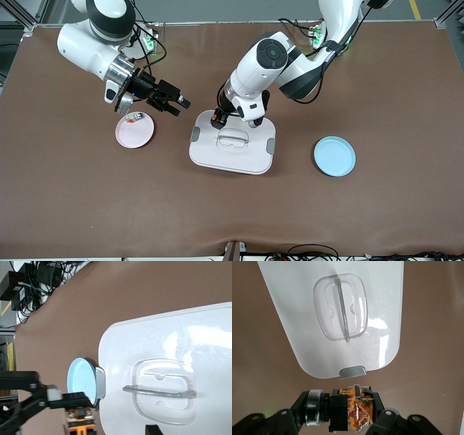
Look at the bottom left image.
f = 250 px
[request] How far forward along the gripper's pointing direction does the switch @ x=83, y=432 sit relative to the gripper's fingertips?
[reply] 7.3 cm
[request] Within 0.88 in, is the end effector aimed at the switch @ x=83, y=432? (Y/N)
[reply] N
